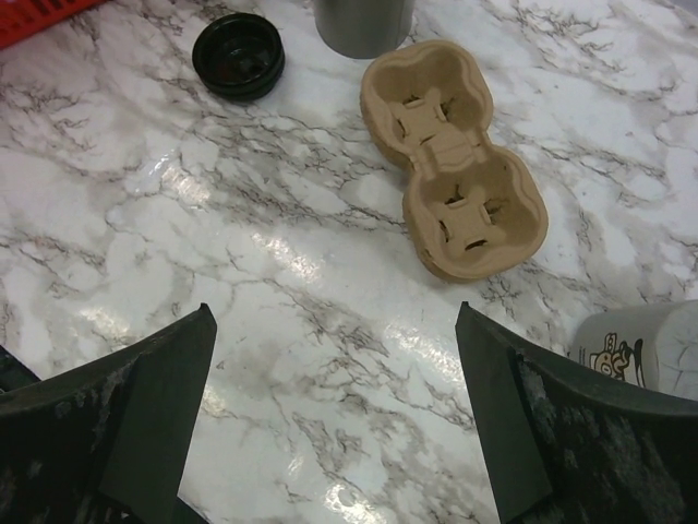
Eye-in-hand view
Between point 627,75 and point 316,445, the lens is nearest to point 316,445.
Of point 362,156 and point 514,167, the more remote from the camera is point 362,156.
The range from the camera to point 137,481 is 97 millimetres.
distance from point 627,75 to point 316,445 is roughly 495 millimetres
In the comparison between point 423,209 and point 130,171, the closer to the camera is point 423,209.
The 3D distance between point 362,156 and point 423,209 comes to 114 millimetres.
